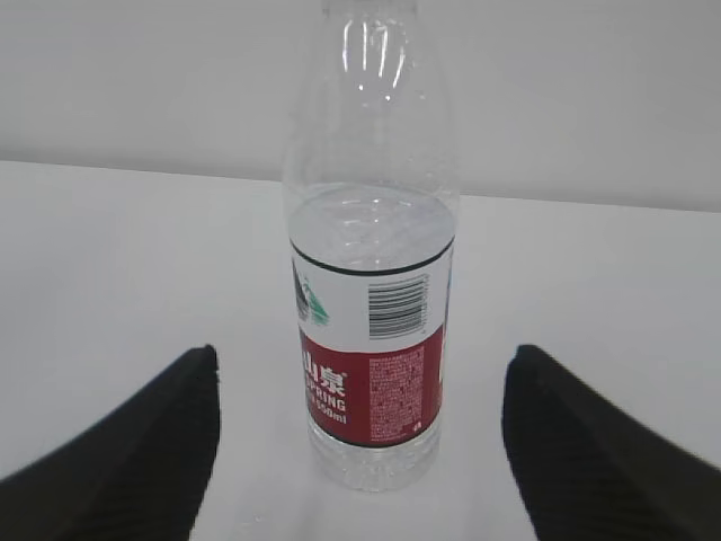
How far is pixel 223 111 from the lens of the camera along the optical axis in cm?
51.6

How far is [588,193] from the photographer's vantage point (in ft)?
1.62

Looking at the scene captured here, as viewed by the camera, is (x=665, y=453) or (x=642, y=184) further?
(x=642, y=184)

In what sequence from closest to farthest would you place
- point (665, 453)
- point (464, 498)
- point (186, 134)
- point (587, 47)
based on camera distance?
point (665, 453) → point (464, 498) → point (587, 47) → point (186, 134)

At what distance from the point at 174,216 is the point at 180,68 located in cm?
13.7

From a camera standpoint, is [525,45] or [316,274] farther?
[525,45]

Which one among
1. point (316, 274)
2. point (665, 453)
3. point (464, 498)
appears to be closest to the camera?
point (665, 453)

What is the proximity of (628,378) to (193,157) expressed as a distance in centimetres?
42.9

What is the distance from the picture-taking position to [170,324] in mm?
357

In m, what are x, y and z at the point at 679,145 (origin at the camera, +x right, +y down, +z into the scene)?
(0.260, -0.085, 0.457)

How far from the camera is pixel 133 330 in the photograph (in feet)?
1.16

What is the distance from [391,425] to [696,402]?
17.6cm

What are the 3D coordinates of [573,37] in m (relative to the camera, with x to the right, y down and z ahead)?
(0.161, -0.162, 0.425)

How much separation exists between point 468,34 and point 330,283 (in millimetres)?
319

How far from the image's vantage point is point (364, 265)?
0.18m

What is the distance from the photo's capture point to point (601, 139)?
0.47m

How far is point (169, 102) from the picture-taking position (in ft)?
1.71

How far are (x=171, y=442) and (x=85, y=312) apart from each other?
1.044 feet

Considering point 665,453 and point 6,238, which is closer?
point 665,453

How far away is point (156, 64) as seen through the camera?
502mm

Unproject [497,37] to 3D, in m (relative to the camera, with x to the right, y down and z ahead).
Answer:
(0.105, -0.166, 0.435)

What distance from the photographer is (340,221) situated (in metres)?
0.18
